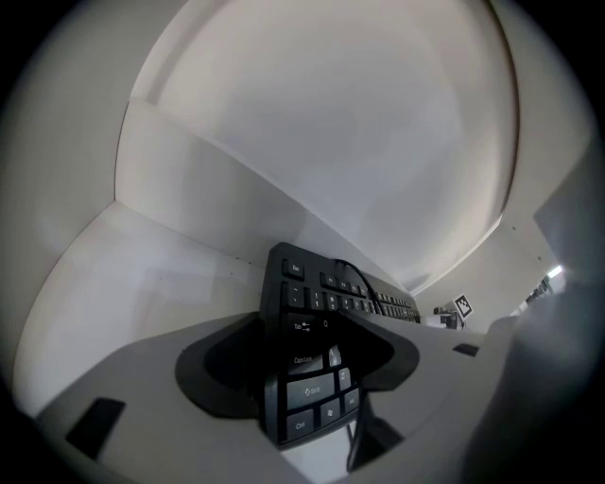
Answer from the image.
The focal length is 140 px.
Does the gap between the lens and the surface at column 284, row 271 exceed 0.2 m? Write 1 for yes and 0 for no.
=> 0
